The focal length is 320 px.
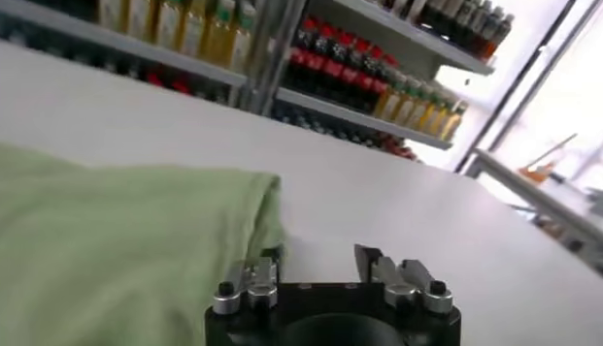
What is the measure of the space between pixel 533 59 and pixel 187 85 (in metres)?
1.328

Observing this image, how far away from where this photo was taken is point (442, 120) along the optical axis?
4.564 feet

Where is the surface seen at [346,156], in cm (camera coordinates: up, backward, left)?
(3.0, -58.6, -8.2)

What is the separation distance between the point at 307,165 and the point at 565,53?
101.69 inches

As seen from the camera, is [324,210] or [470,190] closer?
[324,210]

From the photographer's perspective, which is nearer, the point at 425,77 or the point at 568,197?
the point at 568,197

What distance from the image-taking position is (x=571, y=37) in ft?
6.777

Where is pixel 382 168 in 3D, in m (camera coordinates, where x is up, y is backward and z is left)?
(0.009, -0.609, -0.153)

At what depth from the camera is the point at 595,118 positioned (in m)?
2.423

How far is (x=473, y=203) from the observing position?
667 mm

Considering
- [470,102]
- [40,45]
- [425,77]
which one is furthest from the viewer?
[470,102]

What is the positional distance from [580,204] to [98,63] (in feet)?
5.693

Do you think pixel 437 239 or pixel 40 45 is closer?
pixel 437 239

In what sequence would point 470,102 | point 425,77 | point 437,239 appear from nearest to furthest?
point 437,239 < point 425,77 < point 470,102

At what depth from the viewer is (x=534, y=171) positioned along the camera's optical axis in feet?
4.055

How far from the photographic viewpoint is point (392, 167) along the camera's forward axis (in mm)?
641

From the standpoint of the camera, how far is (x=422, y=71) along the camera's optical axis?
1.654 meters

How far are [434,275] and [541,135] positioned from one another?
2.813m

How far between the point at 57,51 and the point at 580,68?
304.9 centimetres

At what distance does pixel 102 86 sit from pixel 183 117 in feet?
0.367

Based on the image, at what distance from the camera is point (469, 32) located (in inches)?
49.51

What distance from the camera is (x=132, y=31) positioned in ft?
2.976

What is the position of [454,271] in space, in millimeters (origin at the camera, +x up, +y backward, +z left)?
(-124, -398, -193)
